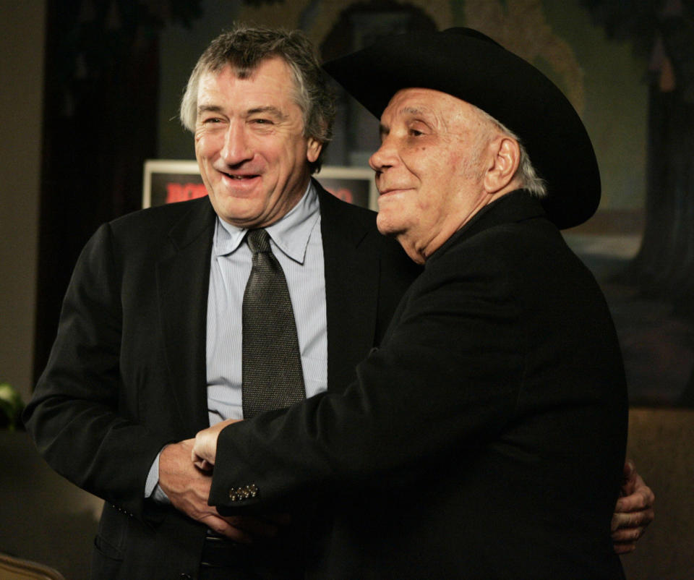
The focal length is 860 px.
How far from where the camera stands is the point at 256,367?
1777mm

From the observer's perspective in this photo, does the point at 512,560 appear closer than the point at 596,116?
Yes

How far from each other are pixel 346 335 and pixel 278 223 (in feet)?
1.07

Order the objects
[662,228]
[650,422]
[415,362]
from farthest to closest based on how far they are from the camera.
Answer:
[662,228] > [650,422] > [415,362]

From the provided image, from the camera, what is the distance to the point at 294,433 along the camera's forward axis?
1292 millimetres

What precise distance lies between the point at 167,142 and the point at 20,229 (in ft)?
3.55

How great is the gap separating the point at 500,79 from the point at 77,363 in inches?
40.1

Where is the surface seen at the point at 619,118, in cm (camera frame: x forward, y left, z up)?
(546, -173, 108)

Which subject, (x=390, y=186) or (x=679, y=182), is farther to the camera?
(x=679, y=182)

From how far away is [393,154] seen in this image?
1524 millimetres

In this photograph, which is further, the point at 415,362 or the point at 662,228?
the point at 662,228

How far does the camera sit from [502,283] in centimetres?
126

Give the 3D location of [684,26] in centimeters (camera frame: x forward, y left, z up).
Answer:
(542, -213, 166)

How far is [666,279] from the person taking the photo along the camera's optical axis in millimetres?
5332

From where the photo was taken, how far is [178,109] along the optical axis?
220 inches

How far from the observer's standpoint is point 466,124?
1.48 m

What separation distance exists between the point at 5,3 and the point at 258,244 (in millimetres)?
4236

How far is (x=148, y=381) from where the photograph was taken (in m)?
1.78

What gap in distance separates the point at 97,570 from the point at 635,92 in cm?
470

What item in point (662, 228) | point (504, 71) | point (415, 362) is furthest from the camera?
point (662, 228)

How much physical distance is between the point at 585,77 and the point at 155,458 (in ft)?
15.0

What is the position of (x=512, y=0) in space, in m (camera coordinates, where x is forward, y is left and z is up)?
(5.50, -1.06, 1.85)

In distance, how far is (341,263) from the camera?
1906mm
